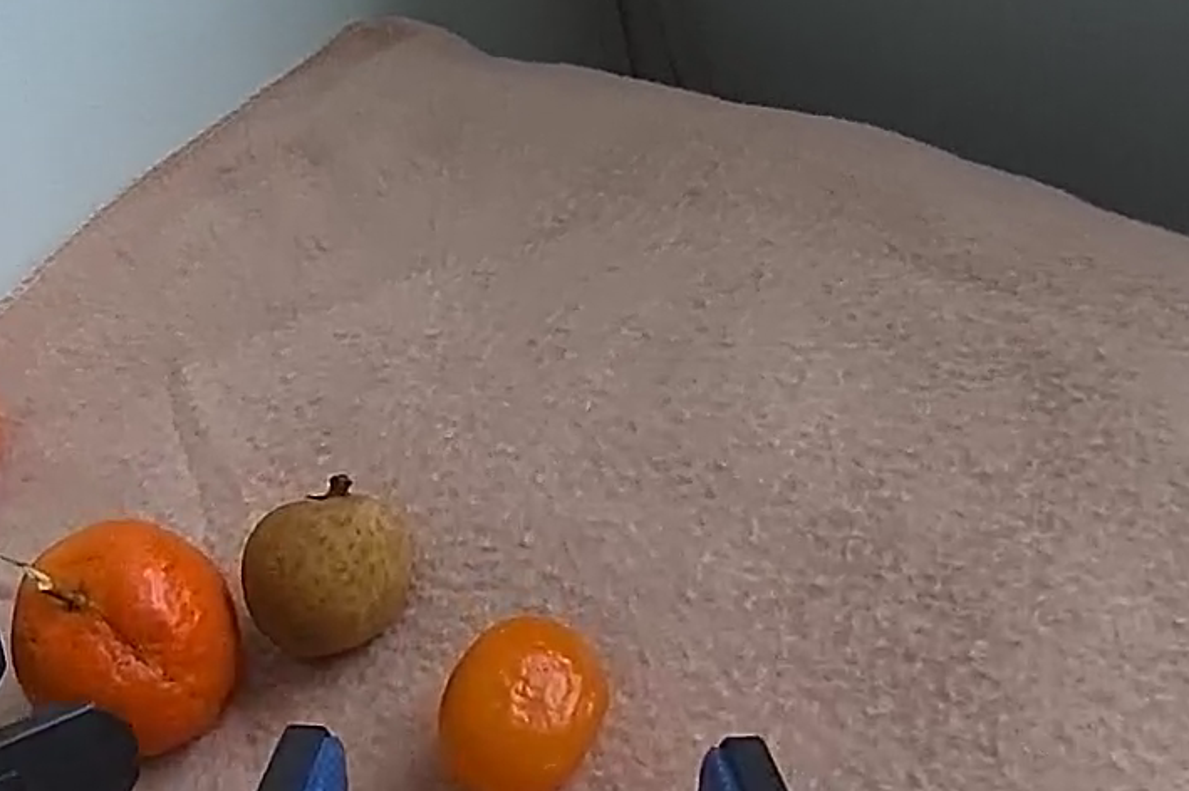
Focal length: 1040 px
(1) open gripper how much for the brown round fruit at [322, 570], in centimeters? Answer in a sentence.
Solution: In reality, the brown round fruit at [322, 570] is 3.0 cm wide.
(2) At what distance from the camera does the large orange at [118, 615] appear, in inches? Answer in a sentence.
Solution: The large orange at [118, 615] lies at roughly 6.2 in from the camera.
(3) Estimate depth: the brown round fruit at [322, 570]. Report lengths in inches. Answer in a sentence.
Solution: The distance from the camera to the brown round fruit at [322, 570] is 6.5 in.
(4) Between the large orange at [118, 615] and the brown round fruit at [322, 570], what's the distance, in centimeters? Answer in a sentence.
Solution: Going straight from the large orange at [118, 615] to the brown round fruit at [322, 570] covers 3.5 cm.
